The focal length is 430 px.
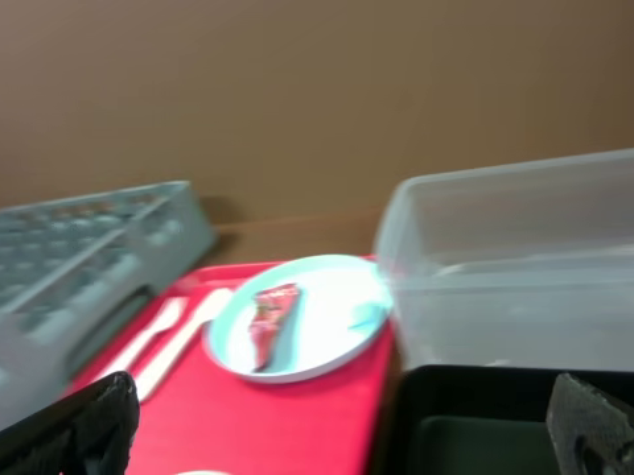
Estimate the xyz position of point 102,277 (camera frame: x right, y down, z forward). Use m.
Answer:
(-0.243, 0.046, 0.500)

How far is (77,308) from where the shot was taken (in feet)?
1.529

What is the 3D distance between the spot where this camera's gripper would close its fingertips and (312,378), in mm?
272

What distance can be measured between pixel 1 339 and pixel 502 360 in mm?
422

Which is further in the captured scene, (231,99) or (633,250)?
(231,99)

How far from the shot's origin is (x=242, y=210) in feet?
2.347

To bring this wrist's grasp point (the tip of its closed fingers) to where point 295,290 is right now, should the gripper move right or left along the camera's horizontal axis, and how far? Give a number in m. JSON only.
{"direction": "left", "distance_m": 0.029}

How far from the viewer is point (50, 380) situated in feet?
1.412

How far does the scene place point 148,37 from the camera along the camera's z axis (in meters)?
0.615

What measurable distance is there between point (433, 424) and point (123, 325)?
378mm

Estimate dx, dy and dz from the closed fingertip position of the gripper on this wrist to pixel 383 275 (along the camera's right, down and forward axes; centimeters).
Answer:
(4.1, -0.8, 20.5)

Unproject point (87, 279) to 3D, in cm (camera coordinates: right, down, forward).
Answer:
(-25.3, 4.6, 48.9)

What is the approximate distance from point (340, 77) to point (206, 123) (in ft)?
0.727

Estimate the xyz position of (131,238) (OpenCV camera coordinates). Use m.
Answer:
(-0.228, 0.001, 0.541)

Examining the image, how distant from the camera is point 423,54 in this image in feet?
1.684

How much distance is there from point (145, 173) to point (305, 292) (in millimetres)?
421

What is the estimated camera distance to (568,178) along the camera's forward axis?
37.1cm

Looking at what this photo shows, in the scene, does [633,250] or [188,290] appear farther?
[188,290]

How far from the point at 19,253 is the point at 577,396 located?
0.741 m

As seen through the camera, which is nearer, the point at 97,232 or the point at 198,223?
the point at 198,223

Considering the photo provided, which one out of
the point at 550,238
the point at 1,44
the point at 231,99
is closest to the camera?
the point at 550,238

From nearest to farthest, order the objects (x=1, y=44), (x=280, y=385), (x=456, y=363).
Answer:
1. (x=456, y=363)
2. (x=280, y=385)
3. (x=1, y=44)

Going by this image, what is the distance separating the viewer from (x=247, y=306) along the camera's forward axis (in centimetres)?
48.0

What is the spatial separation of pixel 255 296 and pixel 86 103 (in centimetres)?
46.4

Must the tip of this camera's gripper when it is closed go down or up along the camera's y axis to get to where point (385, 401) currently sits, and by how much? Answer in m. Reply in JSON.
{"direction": "down", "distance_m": 0.088}

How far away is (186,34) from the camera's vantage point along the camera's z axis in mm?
595

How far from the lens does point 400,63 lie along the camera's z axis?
0.527 m
